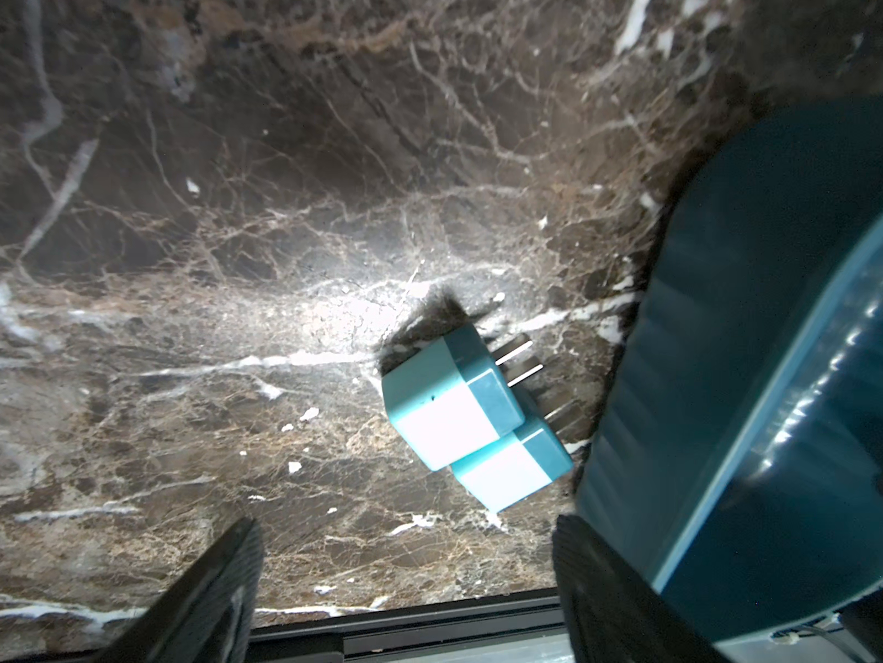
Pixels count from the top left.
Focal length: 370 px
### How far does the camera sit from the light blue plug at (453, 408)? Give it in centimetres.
13.7 cm.

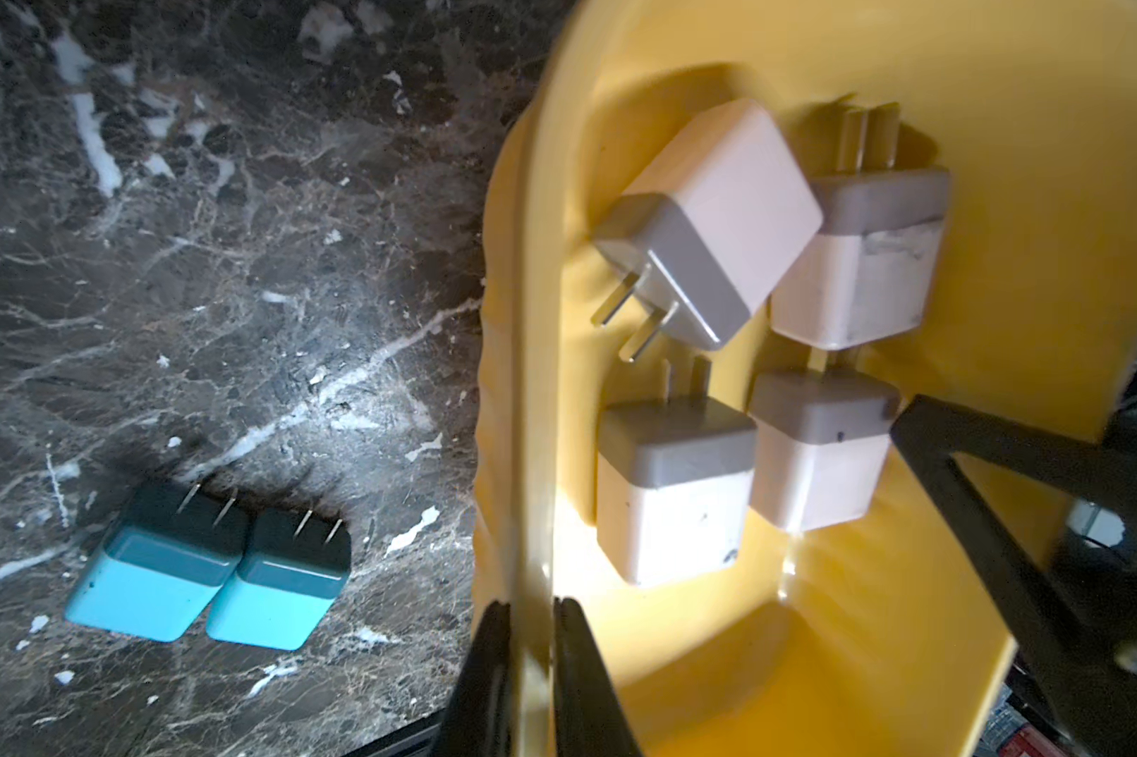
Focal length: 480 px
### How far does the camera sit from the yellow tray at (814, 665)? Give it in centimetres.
18.6 cm.

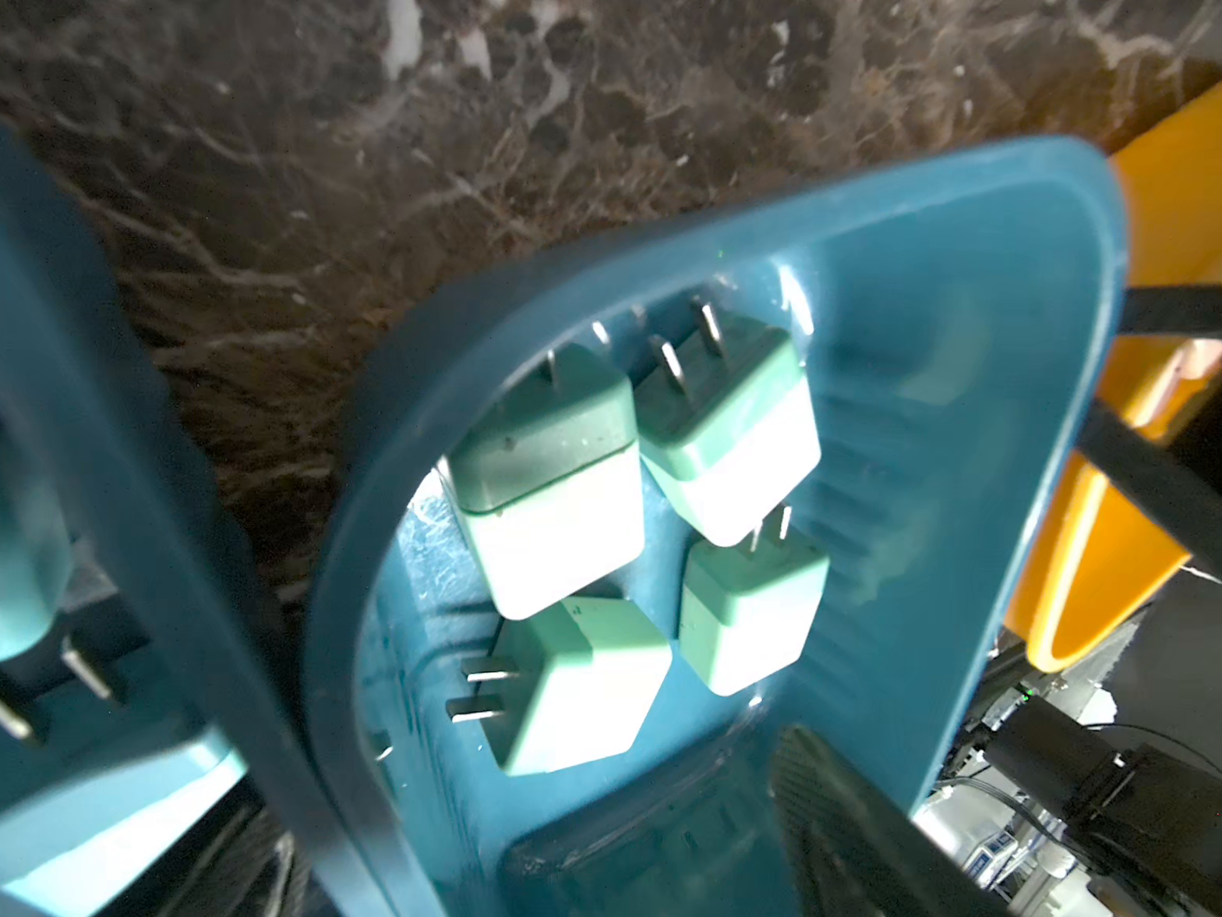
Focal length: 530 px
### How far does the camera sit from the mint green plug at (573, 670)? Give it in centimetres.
13.2 cm.

